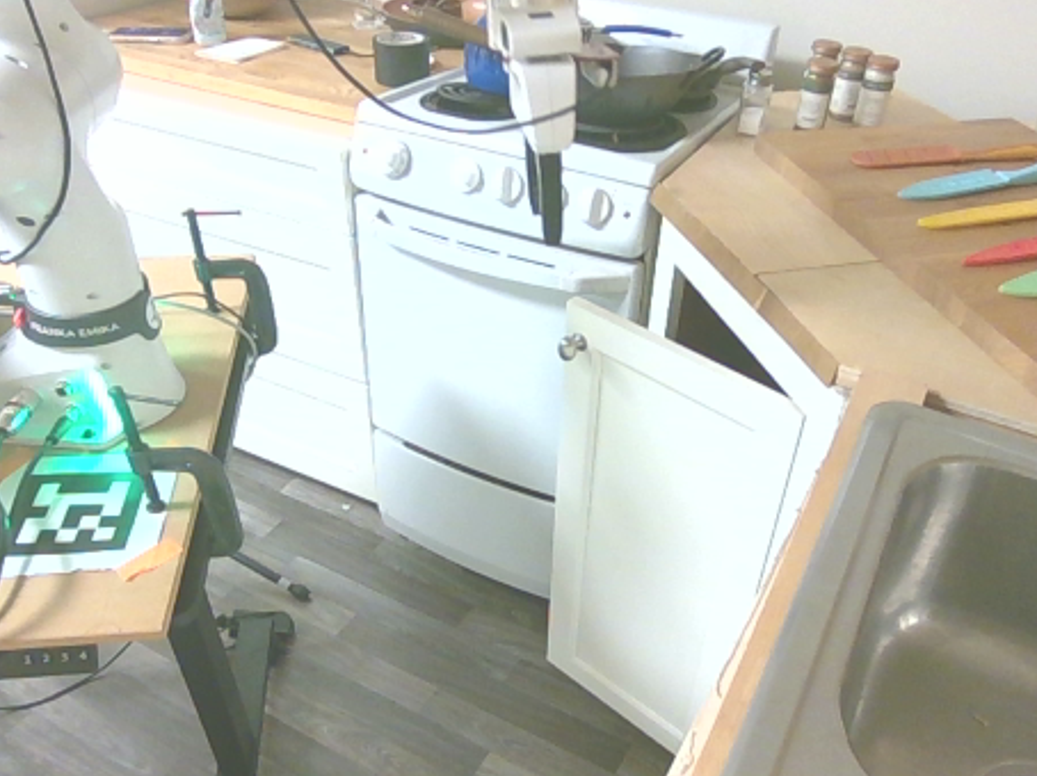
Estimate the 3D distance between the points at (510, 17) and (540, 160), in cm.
12.5
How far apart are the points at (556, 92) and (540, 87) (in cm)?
1.4
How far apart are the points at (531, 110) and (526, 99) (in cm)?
1.0
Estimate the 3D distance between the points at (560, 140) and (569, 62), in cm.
6.4
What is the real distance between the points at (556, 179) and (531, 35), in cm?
13.5
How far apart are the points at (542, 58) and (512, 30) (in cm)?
3.4
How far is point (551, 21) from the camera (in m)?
0.78
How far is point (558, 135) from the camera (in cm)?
79.6
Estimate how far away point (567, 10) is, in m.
0.80
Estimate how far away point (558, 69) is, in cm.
77.7
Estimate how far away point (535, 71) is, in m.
0.78
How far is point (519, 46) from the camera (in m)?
0.77
